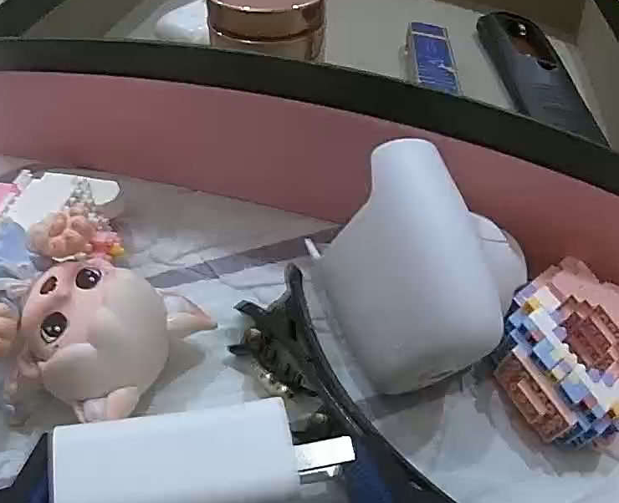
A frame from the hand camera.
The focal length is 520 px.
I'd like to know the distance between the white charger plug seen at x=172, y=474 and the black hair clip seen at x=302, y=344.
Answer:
~2.2 in
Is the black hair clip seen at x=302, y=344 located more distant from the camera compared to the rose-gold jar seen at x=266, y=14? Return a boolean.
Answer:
false
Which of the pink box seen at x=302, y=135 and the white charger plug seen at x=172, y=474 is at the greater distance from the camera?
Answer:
the pink box
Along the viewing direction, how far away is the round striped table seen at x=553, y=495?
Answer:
~4.9 in
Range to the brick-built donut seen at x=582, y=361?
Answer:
~5.2 in
